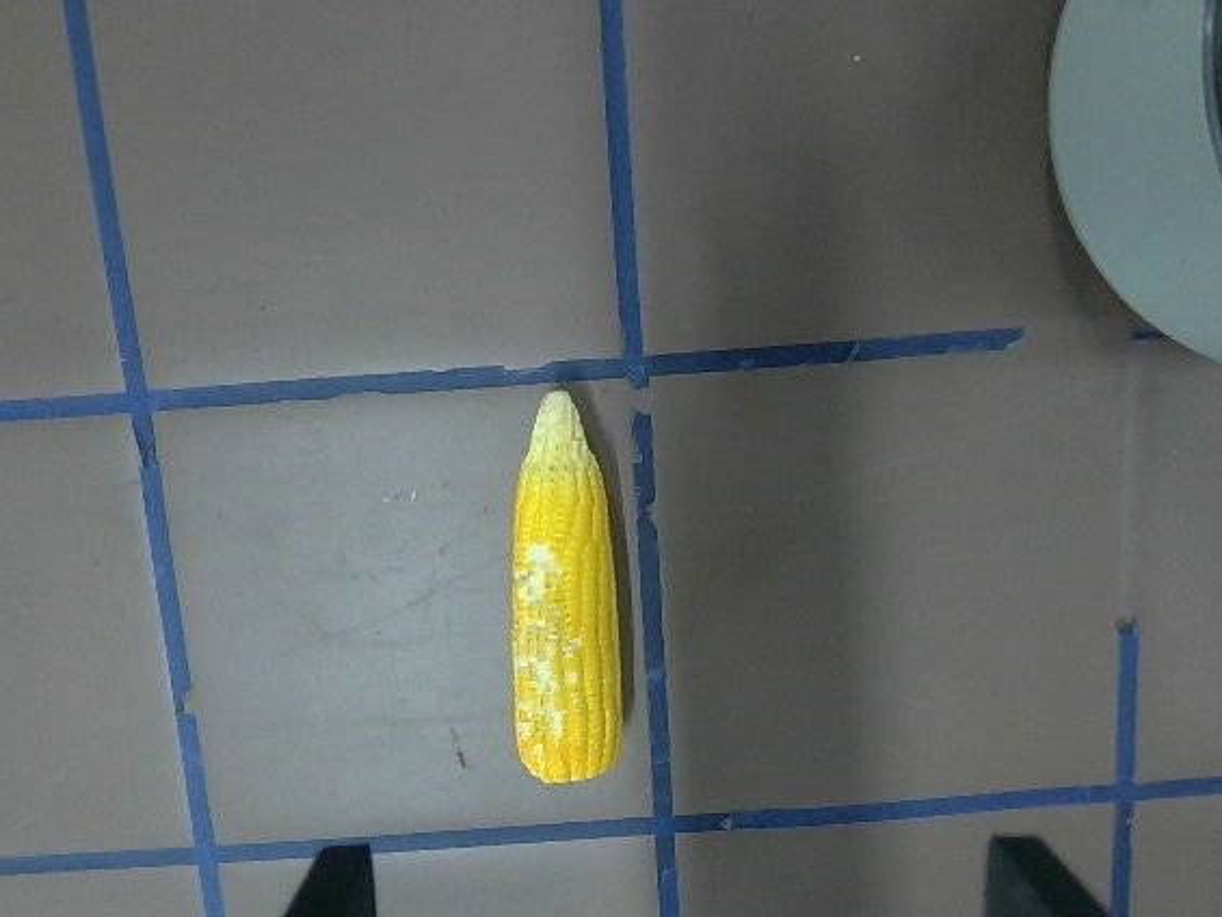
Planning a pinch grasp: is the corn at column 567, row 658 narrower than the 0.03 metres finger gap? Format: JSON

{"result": false}

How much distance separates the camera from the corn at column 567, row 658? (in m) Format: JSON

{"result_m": 0.468}

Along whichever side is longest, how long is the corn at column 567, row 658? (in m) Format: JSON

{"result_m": 0.185}

